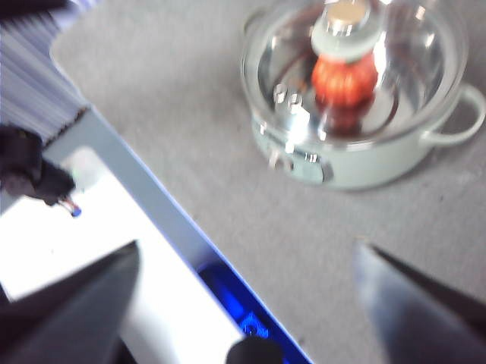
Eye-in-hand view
[request] If the gripper needs to reach the lid near (419, 45), does it go right or left from the camera's viewpoint?
[reply] Right.
[request] If the arm reached for the image centre instead of the orange pumpkin near (343, 83), which way would it need to shift to reach the orange pumpkin near (343, 83), right or left?
[reply] Right.
[request] Held up as a printed transparency and seen from its reverse side, which side of the orange pumpkin near (343, 83) would the lid near (419, 45) be on, left or right?
[reply] Left.
